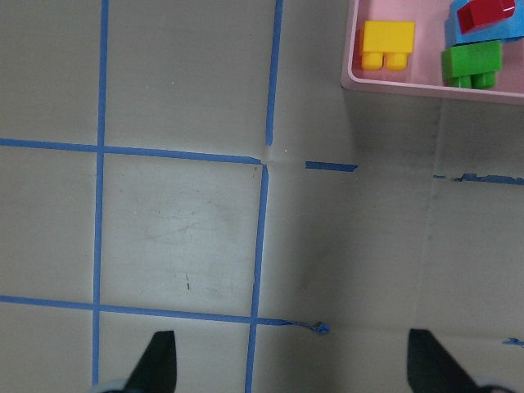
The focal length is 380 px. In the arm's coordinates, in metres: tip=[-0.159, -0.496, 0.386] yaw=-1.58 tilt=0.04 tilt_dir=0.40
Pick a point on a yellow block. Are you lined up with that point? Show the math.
Yellow block: at (390, 40)
Going straight down, the gripper lands at: (279, 217)
Gap right in the picture ≈ 0.145 m
Gap up in the picture ≈ 0.231 m
Picture right, in the arm's axes = (cos(yaw), sin(yaw)) = (cos(-1.58), sin(-1.58)) = (-0.009, -1.000)
Picture up, in the arm's axes = (-sin(yaw), cos(yaw)) = (1.000, -0.009)
Move = gap right × picture right + gap up × picture up = 0.145 × (-0.009, -1.000) + 0.231 × (1.000, -0.009) = (0.230, -0.147) m
New position = tip + move = (-0.159, -0.496) + (0.230, -0.147) = (0.071, -0.643) m
Distance to move = √(0.230² + (-0.147)²) = 0.273 m
Lined up (within 0.02 m)? 0.273 ≥ 0.02, so no
